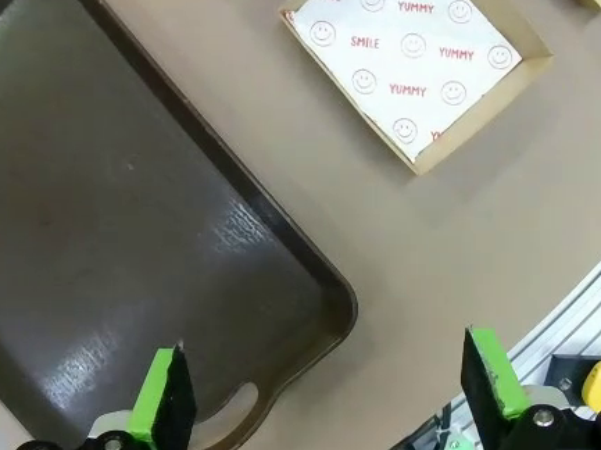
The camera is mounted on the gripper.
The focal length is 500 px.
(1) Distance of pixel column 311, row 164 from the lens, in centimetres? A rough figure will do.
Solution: about 35 cm
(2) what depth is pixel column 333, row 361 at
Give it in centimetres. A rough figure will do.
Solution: about 36 cm
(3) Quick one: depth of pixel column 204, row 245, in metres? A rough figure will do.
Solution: about 0.35 m
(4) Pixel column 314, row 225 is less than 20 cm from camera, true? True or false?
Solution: false
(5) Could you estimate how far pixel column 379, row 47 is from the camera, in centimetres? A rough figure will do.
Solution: about 33 cm
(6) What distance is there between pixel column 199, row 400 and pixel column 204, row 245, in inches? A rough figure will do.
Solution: about 5 in
